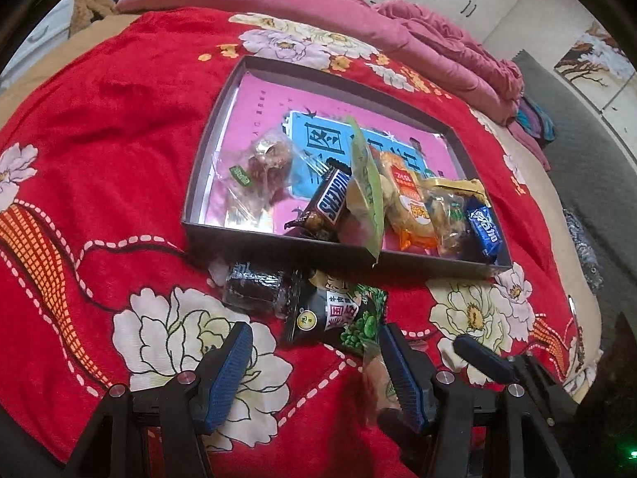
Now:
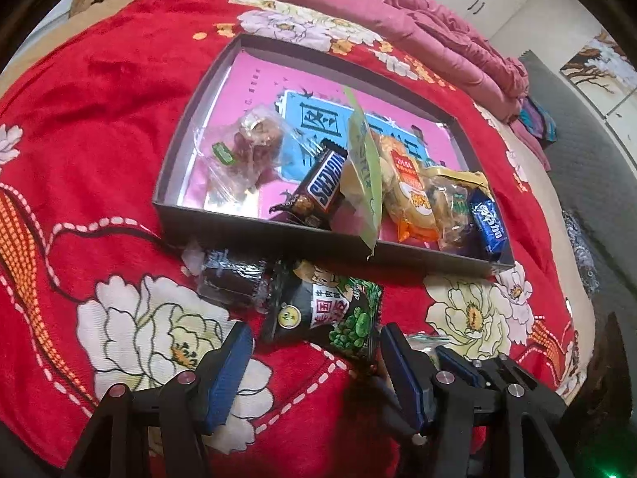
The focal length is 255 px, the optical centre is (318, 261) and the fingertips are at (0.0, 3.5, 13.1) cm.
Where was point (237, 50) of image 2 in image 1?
[242, 72]
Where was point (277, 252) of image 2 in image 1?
[293, 263]
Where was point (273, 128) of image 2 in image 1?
[284, 151]
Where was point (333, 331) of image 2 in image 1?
[344, 332]
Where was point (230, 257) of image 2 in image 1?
[252, 268]
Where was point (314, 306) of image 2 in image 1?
[328, 310]
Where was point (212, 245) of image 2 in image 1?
[235, 259]
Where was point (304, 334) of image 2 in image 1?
[319, 335]
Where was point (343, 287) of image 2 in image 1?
[353, 293]
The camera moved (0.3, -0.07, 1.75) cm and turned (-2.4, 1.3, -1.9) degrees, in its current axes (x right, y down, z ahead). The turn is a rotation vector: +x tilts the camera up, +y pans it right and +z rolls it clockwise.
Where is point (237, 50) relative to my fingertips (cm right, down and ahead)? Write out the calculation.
Same point in image 1: (242, 72)
Lens distortion: too large to triangulate
Depth ≈ 18.1 cm
Right of the camera ≈ -8.2 cm
Down from the camera ≈ -21.1 cm
Offset = (right, down, depth) - fingertips = (-8.2, -21.1, 18.1) - (0.0, 3.5, 13.1) = (-8.2, -24.6, 5.0) cm
Is that point where the fingertips would close? no
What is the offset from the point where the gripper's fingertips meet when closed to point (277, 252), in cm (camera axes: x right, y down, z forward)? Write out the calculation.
Same point in image 1: (293, 263)
Lens distortion: small
With the camera's turn undone = (293, 263) rotated by (2.4, -1.3, 1.9) degrees = (287, 251)
Parallax in x = 287 - 277 = 10 px
Pixels from centre = 287 - 318 = -31 px
Depth = (focal length × move right - pixels from centre × move ahead) / parallax = (255 × 0.3 - (-31) × 1.75) / 10 = (76.5 - (-54.25)) / 10 = 130.75 / 10 = 13.1 cm
Right of the camera = (x - centre x) × depth / focal length = (277 - 318) × 13.1 / 255 = -2.1 cm
Down from the camera = (y - centre y) × depth / focal length = (252 - 261) × 13.1 / 255 = -0.5 cm
Offset = (right, down, depth) - fingertips = (-2.1, -0.5, 13.1) - (0.0, 3.5, 13.1) = (-2.1, -4.0, 0.0) cm
Is that point where the fingertips would close? no
